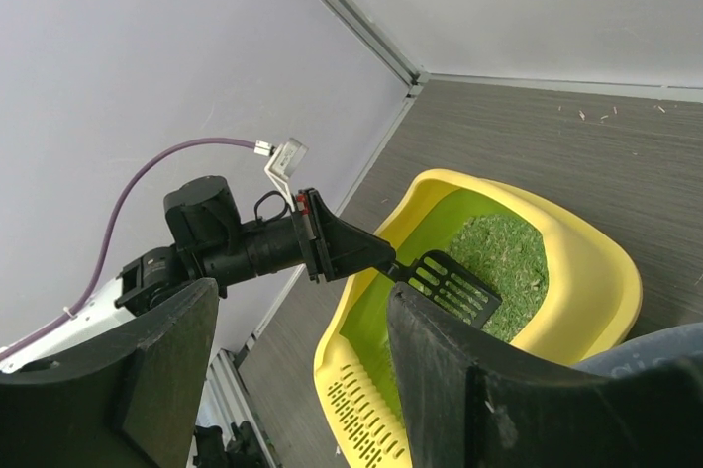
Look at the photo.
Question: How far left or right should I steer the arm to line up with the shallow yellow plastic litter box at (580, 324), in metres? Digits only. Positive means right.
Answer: +0.227

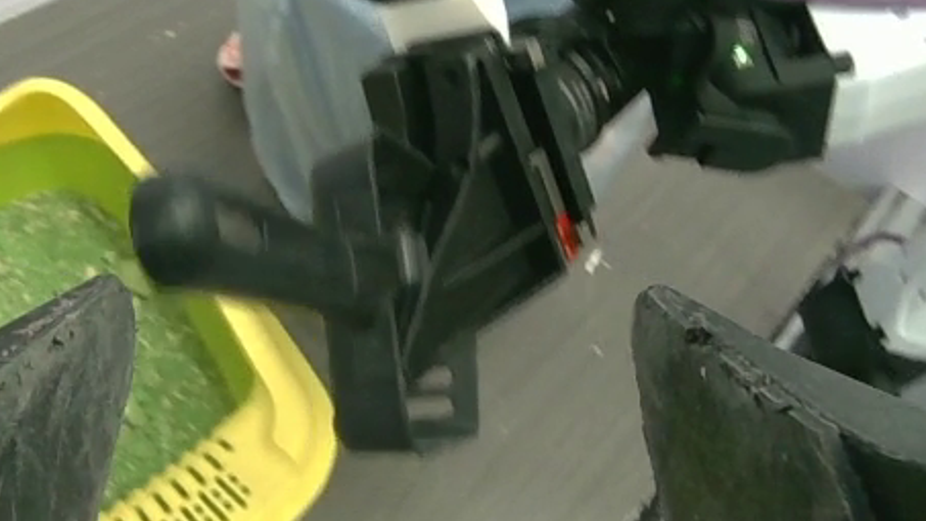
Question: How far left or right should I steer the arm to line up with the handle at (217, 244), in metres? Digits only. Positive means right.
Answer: -0.028

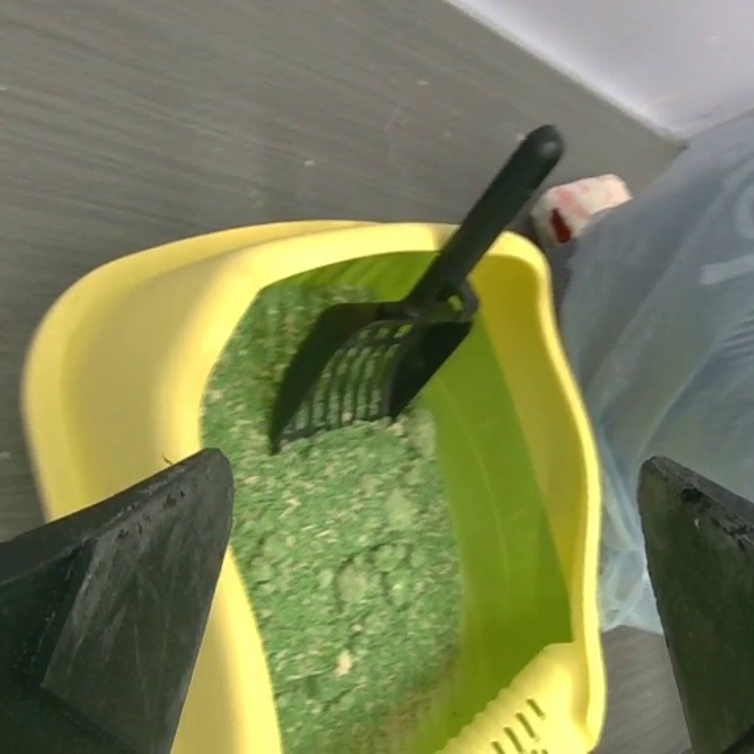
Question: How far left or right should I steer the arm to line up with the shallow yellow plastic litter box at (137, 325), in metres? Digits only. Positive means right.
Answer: -0.108

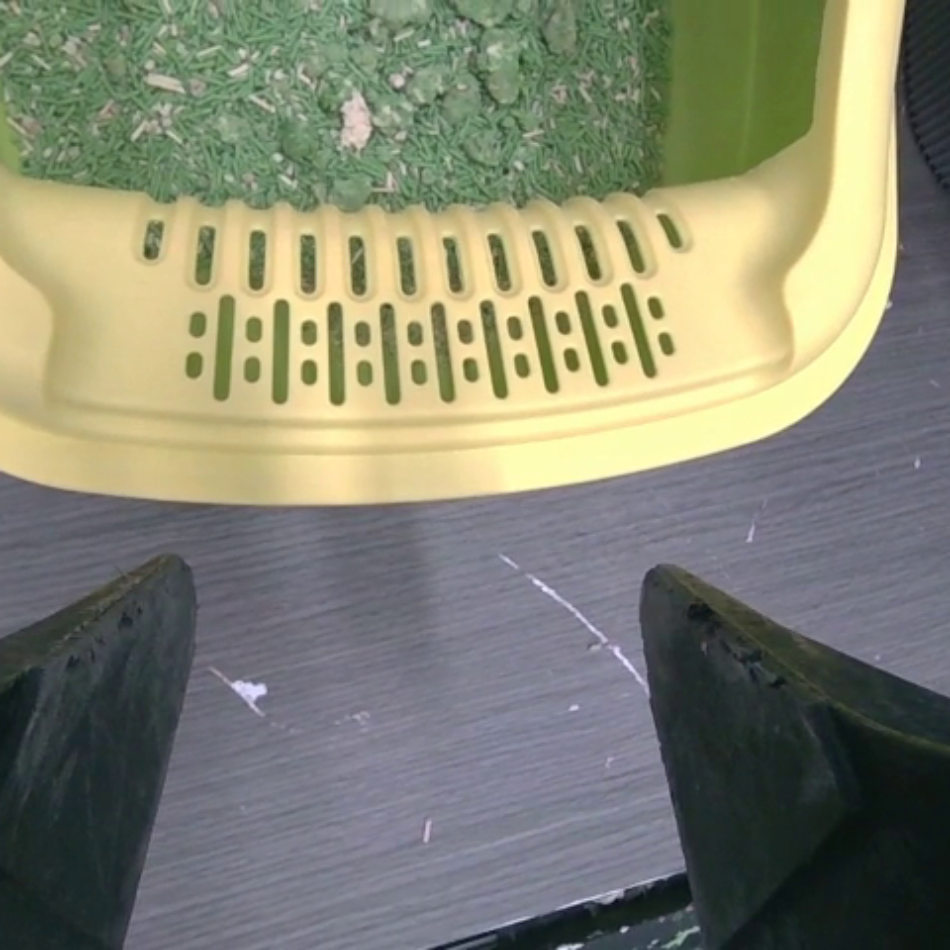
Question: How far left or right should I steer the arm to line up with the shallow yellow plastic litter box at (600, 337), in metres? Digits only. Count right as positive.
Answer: +0.045

